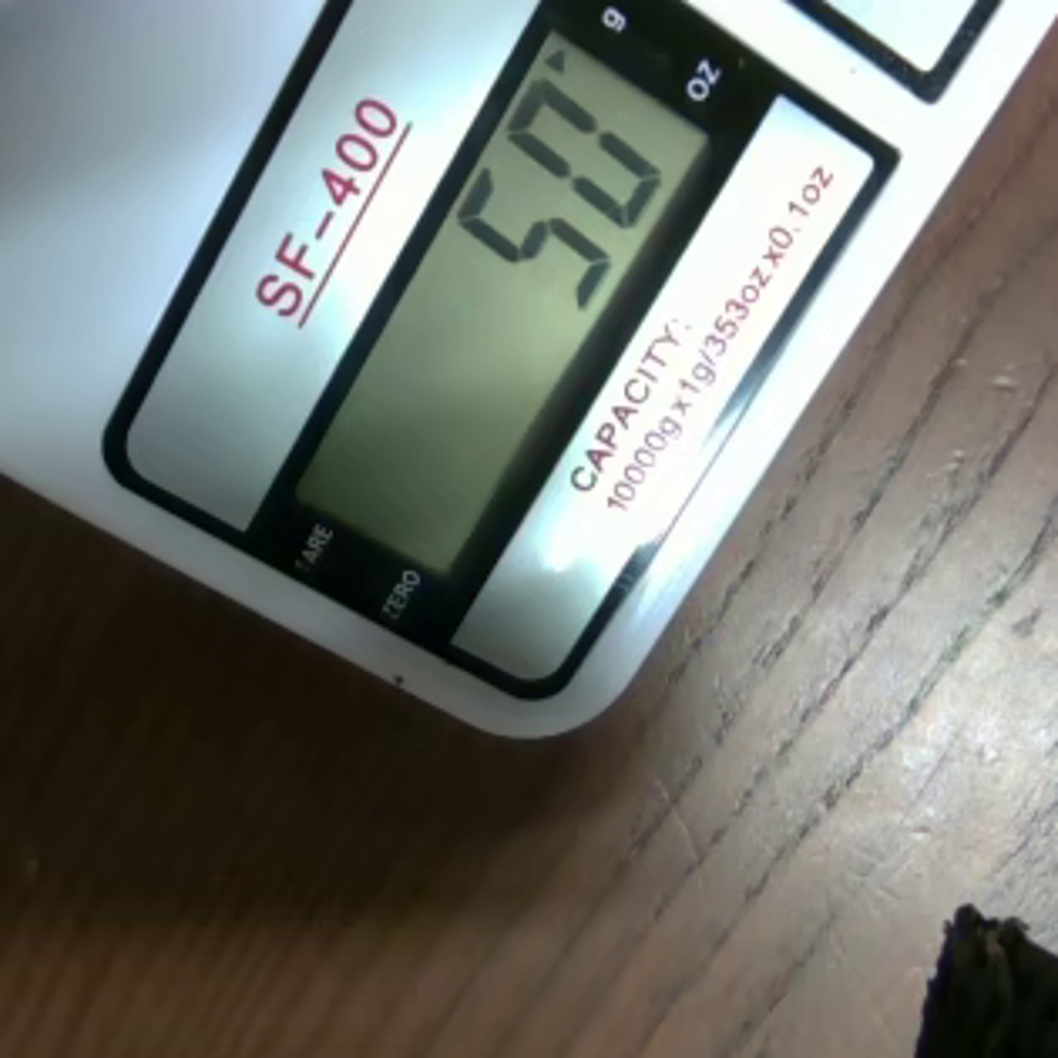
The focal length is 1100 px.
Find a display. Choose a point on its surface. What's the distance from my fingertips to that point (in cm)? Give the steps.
Where the fingertips would meet: pixel (412, 993), depth ~ 9.5 cm
Display: pixel (592, 156), depth ~ 11.0 cm
Ahead = object depth - fingertip depth = 11.0 - 9.5 = 1.5 cm
Right of the fingertips ~ 1.8 cm
Down from the fingertips ~ -7.9 cm
Total distance = sqrt(ahead**2 + right**2 + down**2) = sqrt(1.5**2 + 1.8**2 + (-7.9)**2) = 8.2 cm
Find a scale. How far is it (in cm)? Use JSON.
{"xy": [374, 283], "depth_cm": 11.1}
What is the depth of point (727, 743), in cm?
14.1
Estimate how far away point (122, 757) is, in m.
0.144
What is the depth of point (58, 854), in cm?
14.7
